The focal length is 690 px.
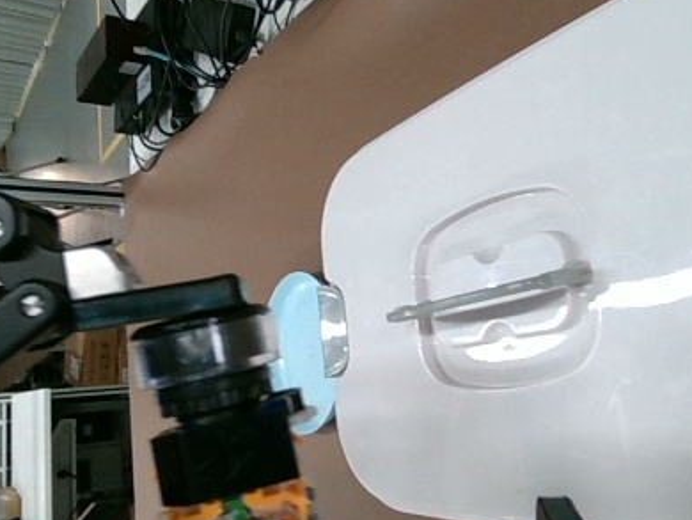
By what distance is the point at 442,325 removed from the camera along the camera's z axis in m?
0.384

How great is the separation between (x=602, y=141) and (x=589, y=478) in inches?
5.93

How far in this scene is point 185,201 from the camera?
3.812 ft

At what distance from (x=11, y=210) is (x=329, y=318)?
0.986ft

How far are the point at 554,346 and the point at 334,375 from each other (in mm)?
188

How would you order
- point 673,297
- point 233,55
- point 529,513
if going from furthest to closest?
1. point 233,55
2. point 529,513
3. point 673,297

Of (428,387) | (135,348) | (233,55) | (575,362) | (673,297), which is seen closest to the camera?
(135,348)

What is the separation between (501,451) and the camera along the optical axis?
0.346 meters

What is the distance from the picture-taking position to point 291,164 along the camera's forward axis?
85.5 centimetres

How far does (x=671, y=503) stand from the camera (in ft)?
0.879

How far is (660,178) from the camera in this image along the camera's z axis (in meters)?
0.274

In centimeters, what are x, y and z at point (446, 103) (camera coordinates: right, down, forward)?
(5.7, -8.9, 39.0)

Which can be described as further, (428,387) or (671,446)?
(428,387)

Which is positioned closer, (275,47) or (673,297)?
(673,297)

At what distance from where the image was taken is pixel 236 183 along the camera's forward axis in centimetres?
99.2

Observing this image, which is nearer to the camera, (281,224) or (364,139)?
(364,139)

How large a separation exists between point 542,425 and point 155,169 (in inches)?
43.31

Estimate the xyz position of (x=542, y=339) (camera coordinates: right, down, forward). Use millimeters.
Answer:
(94, 38, 326)

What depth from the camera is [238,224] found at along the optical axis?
98.3cm

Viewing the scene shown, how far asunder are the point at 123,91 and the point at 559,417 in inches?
47.19

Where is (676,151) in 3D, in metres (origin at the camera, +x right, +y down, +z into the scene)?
(0.132, -0.043, 0.268)

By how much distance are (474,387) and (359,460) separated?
4.53 inches

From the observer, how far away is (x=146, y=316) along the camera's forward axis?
191 millimetres
